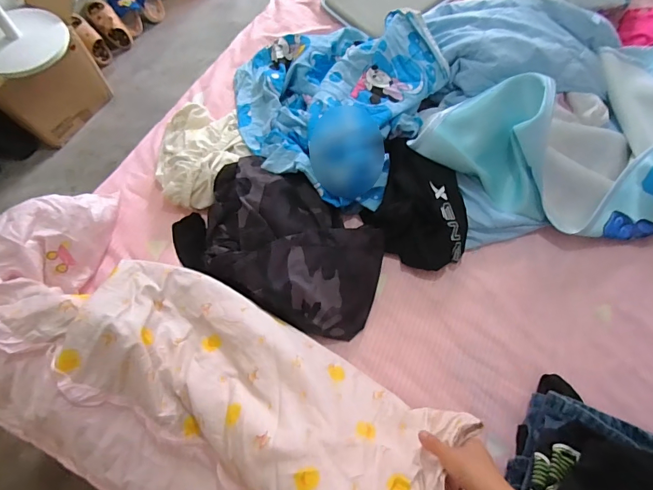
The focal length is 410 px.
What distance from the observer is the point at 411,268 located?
2.670ft

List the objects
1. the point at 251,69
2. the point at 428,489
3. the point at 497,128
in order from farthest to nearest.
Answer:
the point at 251,69
the point at 497,128
the point at 428,489

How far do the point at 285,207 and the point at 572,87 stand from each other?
28.22 inches

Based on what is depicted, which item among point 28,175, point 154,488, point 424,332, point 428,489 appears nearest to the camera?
point 428,489

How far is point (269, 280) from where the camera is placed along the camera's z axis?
72.1 centimetres

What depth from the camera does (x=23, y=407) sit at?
2.161ft

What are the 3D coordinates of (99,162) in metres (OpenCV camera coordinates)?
(-0.844, -0.309, 1.619)

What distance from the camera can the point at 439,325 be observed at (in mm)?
775

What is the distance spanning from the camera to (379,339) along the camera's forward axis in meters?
0.770

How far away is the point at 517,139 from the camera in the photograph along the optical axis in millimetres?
818

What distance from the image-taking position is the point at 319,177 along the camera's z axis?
0.804m

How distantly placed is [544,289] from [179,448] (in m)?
0.716

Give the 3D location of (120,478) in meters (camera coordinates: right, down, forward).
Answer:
(-0.320, 0.365, 0.666)

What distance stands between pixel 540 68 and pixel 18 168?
1830mm

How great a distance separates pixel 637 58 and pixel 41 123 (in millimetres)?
1885

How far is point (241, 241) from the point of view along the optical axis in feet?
2.600

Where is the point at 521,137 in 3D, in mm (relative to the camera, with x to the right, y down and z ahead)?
(399, -218, 809)

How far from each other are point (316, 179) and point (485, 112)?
384mm

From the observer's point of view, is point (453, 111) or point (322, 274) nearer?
point (322, 274)

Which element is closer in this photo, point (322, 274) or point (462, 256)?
point (322, 274)

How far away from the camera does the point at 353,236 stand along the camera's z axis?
2.552ft

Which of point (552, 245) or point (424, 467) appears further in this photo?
point (552, 245)

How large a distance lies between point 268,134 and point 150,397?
21.37 inches
